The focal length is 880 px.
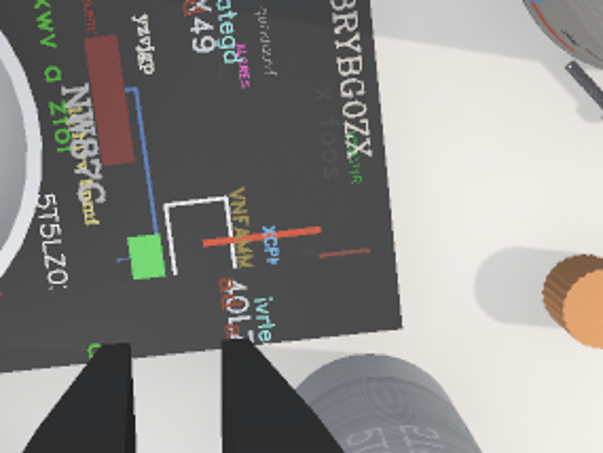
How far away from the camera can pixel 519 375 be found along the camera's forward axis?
23.5 centimetres

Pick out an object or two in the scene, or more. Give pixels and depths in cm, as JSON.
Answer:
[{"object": "cap", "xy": [595, 301], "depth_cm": 21.8}, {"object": "bolt", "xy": [597, 94], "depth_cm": 21.6}, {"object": "book", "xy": [117, 11], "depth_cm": 19.5}]

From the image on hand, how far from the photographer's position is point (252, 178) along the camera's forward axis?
0.676 feet

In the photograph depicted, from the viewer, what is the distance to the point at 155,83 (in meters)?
0.199

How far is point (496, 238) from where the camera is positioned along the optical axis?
0.227 metres

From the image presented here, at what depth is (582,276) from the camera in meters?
0.216
